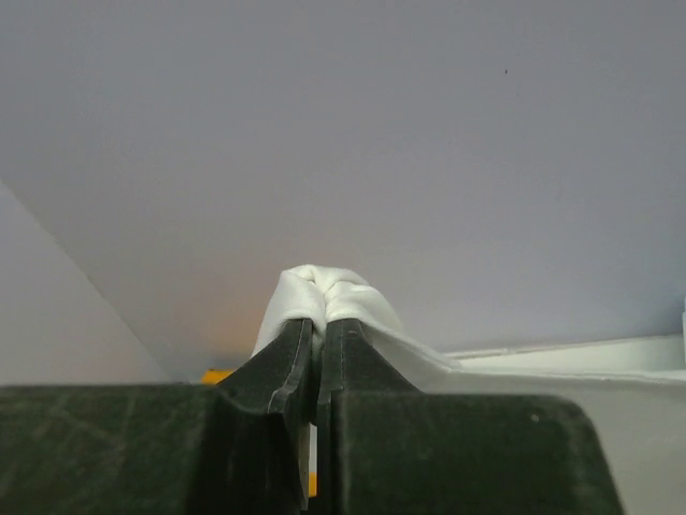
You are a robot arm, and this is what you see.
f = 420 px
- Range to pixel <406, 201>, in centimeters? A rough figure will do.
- 52 cm from the camera.
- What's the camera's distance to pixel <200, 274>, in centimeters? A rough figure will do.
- 60 cm from the camera.
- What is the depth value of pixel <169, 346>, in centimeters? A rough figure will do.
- 73 cm, roughly.
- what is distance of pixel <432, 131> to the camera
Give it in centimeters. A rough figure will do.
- Estimated at 45 cm.
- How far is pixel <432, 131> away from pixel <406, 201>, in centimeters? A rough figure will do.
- Straight line: 9 cm.
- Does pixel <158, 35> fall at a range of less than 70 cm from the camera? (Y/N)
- Y
